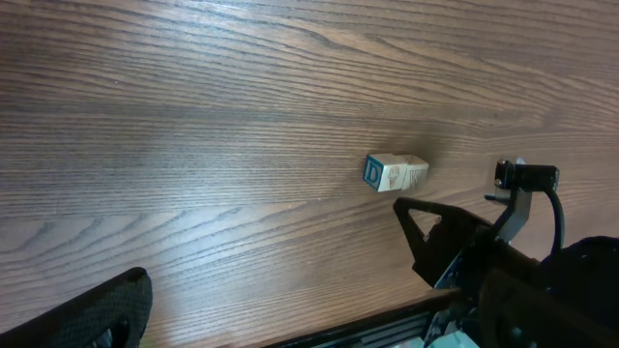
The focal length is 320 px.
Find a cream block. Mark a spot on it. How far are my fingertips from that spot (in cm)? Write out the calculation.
Where the fingertips would meet: at (307, 285), depth ≈ 9.5 cm
Cream block: at (411, 174), depth ≈ 32.7 cm
Ahead = object depth - fingertip depth = 32.7 - 9.5 = 23.2 cm
Right of the fingertips ≈ 10.6 cm
Down from the fingertips ≈ -3.4 cm
Distance = sqrt(ahead^2 + right^2 + down^2) = sqrt(23.2^2 + 10.6^2 + (-3.4)^2) = 25.7 cm
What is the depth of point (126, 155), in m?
0.23
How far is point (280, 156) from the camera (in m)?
0.29
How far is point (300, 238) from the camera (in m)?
0.34
